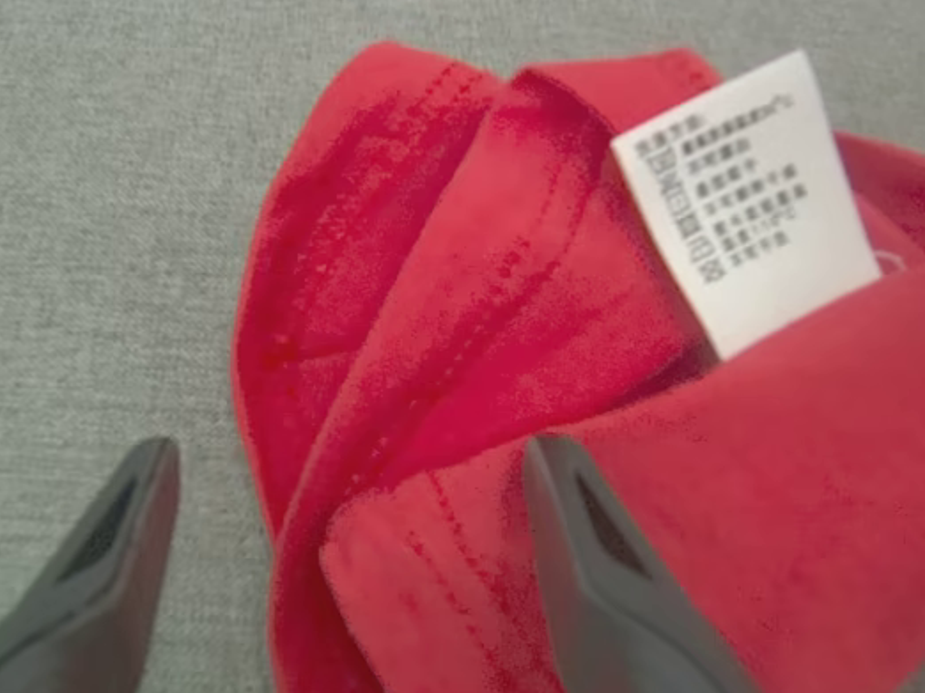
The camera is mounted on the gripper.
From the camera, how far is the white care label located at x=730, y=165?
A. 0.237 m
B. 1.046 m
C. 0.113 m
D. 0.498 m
C
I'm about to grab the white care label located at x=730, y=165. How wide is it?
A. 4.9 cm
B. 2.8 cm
B
